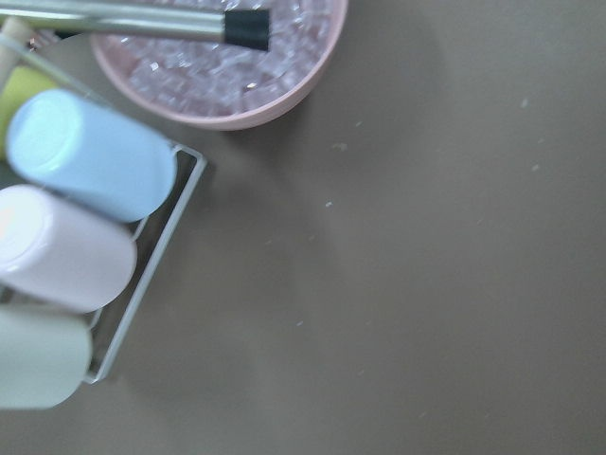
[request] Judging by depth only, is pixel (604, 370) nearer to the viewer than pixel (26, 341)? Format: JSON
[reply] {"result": false}
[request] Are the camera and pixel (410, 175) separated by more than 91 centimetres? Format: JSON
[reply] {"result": false}
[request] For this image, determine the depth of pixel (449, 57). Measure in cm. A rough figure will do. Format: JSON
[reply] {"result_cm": 40}
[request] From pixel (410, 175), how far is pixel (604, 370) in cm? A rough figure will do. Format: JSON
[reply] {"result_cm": 22}
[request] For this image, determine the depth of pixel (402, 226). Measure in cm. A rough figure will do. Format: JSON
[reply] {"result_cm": 39}
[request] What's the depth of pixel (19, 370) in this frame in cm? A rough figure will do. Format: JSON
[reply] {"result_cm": 27}
